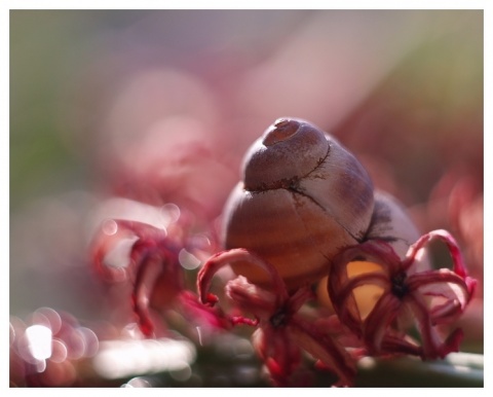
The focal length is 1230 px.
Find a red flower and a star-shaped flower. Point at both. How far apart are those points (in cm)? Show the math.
Red flower: pixel (277, 321), depth ≈ 9.9 cm
Star-shaped flower: pixel (403, 297), depth ≈ 9.9 cm
Offset in the image plane ≈ 1.0 cm
Depth offset = 9.9 - 9.9 = 0.0 cm
Total distance = sqrt(offset in the image plane^2 + depth offset^2) = sqrt(1.0^2 + 0.0^2) = 1.0 cm
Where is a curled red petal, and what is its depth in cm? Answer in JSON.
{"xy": [233, 258], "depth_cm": 9.7}
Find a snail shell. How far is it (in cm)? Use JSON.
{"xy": [297, 203], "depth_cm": 9.8}
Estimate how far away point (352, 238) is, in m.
0.10
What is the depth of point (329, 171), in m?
0.10
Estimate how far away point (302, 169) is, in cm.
9.9
